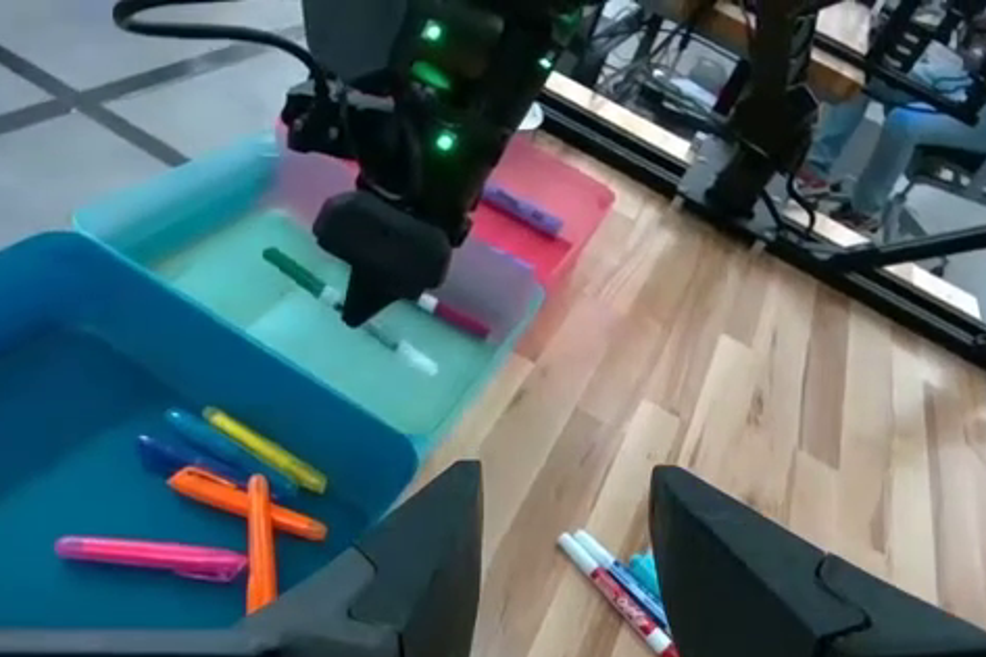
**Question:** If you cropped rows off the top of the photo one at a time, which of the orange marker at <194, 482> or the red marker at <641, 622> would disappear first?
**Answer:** The orange marker

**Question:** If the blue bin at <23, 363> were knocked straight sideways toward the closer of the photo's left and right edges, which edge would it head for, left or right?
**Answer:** Left

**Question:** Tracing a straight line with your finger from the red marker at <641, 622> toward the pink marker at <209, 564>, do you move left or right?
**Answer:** Left

